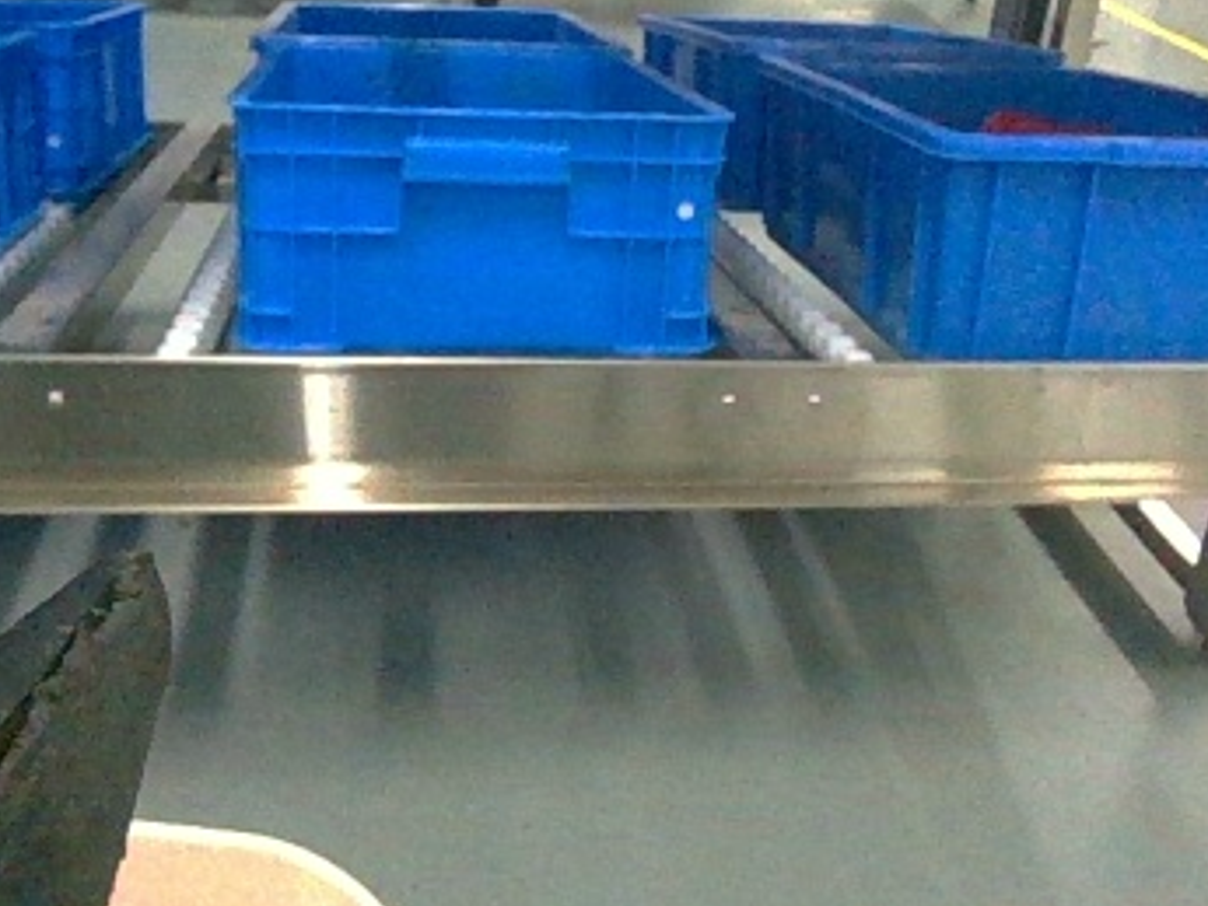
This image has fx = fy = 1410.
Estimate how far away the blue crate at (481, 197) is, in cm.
91.8
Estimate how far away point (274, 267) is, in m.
0.929
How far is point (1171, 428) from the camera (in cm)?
97.3
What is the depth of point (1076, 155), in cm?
91.6
